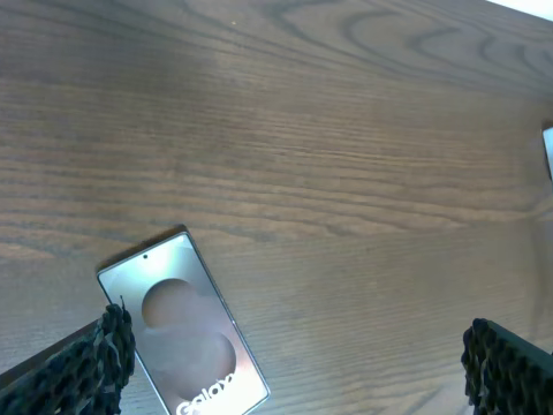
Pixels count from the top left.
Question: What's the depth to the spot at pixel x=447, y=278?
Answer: 17.2 inches

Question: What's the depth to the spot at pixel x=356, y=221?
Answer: 15.9 inches

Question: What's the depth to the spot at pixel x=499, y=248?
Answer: 18.9 inches

